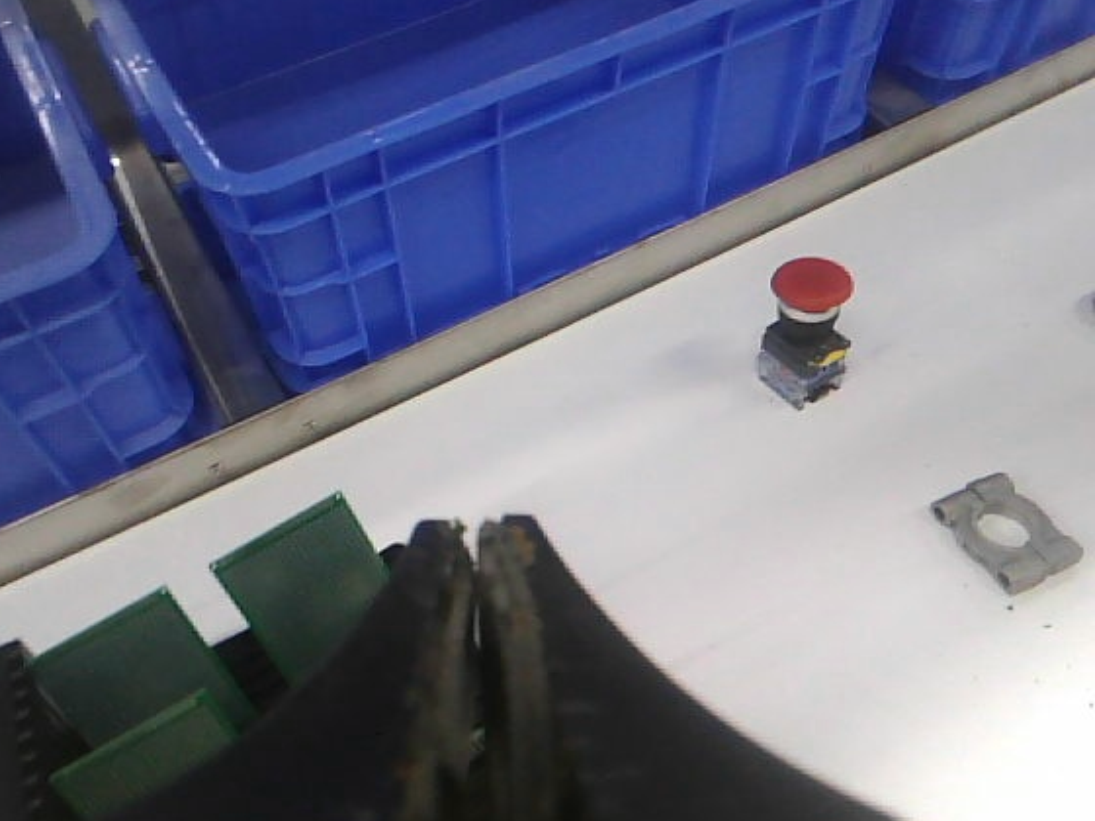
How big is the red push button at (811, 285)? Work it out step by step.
Real size ≈ 3.9 cm
Edge pixels: (771, 285), (853, 285)
Size in pixels = 853 - 771 = 82 px
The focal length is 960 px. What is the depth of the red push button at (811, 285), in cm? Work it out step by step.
Depth = focal length × real size / size in pixels = 960 × 3.9 / 82 = 45.7 cm
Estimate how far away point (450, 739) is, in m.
0.082
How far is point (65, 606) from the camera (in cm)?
49.9
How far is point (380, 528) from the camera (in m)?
0.507
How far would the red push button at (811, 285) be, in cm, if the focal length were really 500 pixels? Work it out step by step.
Depth = focal length × real size / size in pixels = 500 × 3.9 / 82 = 23.8 cm
